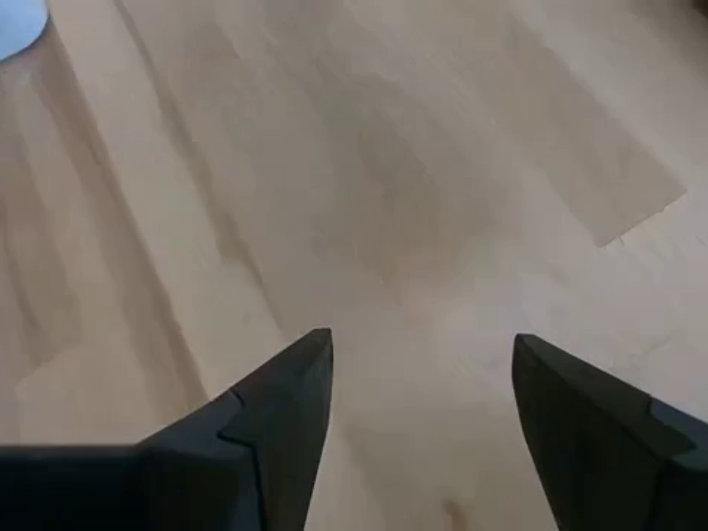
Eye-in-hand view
The spot at x=639, y=71 and the spot at x=27, y=43: distance? Use cm. Number only. 37.1
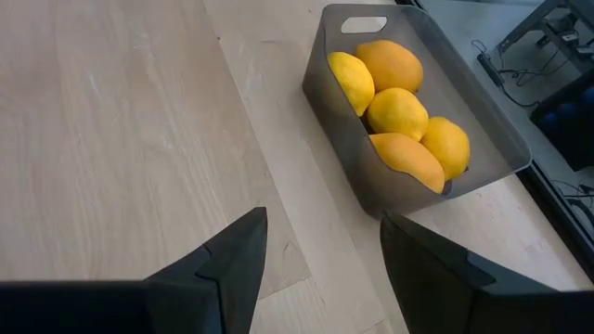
The spot at x=468, y=207 and the spot at x=35, y=15: distance? Use cm. Number only. 45.1
